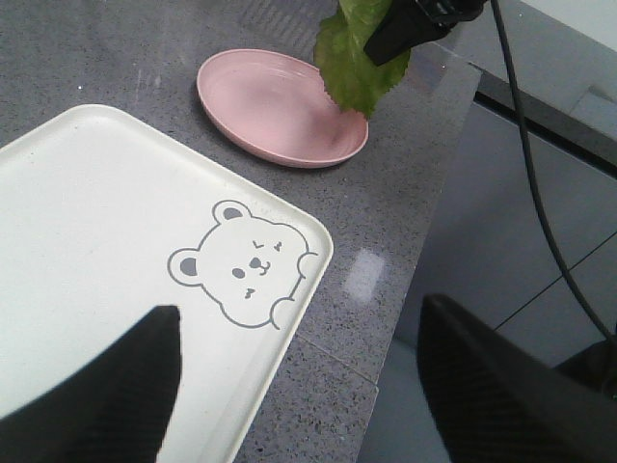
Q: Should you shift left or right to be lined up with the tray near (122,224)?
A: Left.
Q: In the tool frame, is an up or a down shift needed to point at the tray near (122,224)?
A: Down.
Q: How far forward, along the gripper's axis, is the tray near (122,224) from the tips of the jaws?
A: About 246 millimetres.
